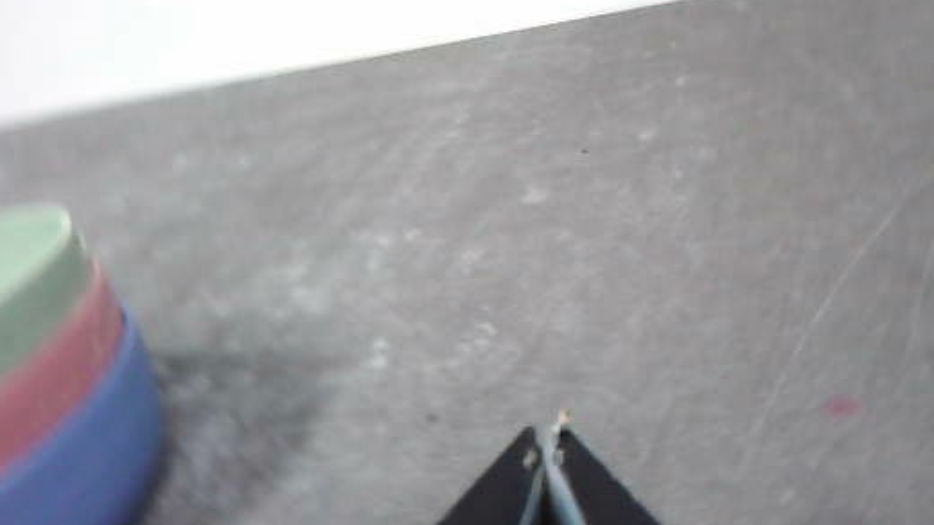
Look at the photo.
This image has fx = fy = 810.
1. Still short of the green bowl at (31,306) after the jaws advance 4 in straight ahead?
Yes.
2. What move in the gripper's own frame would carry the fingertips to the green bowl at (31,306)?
6.5 in to the left, then 1.1 in down, then 5.4 in forward.
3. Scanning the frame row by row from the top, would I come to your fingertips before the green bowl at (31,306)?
No.
